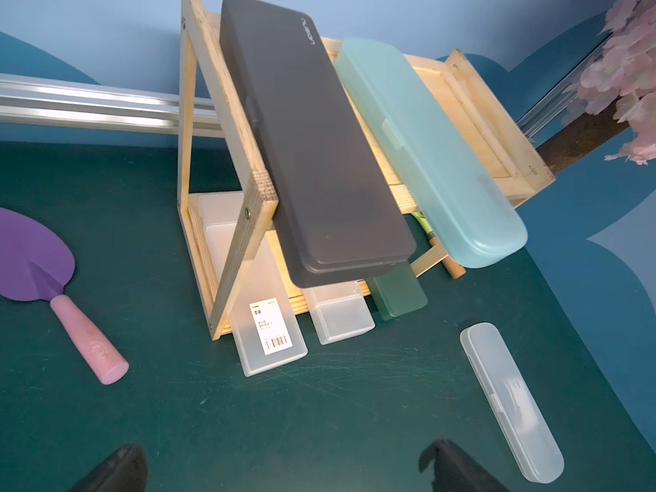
The green case @ column 395, row 288 closer than 400 millimetres to the fingertips? Return a boolean. Answer: True
How do I reposition the tool tip sideways and up or down so it's aimed at the teal case @ column 468, row 210, in millimeters? Answer: 119 to the right, 34 up
How far to go forward till I'm level with the teal case @ column 468, row 210, in millimeters? Answer: 131
